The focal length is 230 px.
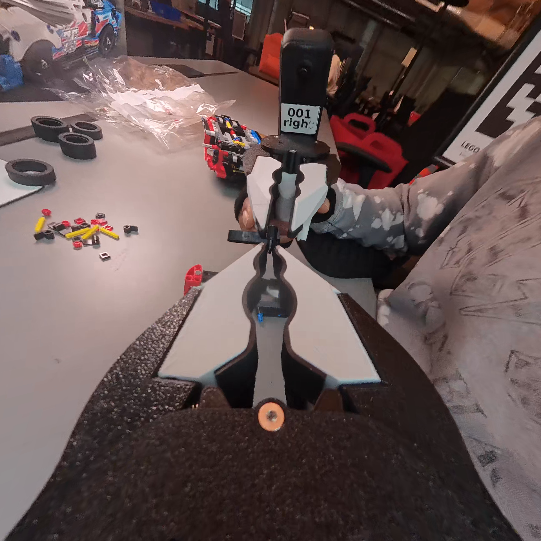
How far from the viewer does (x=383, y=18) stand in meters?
4.165

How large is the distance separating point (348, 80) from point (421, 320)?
161.29 inches

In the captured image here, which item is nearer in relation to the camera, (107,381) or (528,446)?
(107,381)

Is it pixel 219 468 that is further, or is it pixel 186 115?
pixel 186 115

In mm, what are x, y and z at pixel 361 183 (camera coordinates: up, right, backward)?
(360, 378, -939)

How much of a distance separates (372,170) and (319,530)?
103.9cm

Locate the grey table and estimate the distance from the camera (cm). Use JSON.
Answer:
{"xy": [146, 292], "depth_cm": 23.6}

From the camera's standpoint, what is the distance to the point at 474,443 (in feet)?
0.574

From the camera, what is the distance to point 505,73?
47.6 cm

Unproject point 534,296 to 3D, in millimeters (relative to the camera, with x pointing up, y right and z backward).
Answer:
(-20, 201, -172)

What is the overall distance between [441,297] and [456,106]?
113.9cm

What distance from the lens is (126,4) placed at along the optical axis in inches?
82.13

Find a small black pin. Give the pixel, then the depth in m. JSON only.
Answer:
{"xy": [271, 234], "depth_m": 0.154}

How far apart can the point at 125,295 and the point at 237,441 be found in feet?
0.745

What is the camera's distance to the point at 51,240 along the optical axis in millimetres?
243

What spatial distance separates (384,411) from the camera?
2.22 inches

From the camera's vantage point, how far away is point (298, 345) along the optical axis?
0.239 ft

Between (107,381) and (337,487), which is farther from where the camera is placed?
(107,381)

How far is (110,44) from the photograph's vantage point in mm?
484
